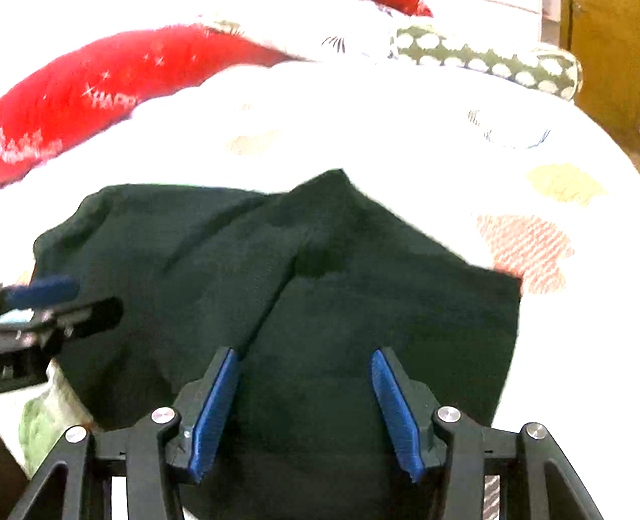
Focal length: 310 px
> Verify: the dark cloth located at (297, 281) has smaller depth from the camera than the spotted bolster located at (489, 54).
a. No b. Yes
b. Yes
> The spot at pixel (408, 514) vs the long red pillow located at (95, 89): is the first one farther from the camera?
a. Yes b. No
b. No
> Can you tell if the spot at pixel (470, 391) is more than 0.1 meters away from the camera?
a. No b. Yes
b. Yes
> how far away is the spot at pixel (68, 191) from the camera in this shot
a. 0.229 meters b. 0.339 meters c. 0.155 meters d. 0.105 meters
b. 0.339 meters
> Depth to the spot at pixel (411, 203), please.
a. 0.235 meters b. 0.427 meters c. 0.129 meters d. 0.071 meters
a. 0.235 meters
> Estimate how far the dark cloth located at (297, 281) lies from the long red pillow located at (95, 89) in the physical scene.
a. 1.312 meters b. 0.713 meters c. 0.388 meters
b. 0.713 meters
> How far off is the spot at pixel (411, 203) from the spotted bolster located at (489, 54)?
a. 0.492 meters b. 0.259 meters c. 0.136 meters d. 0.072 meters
a. 0.492 meters
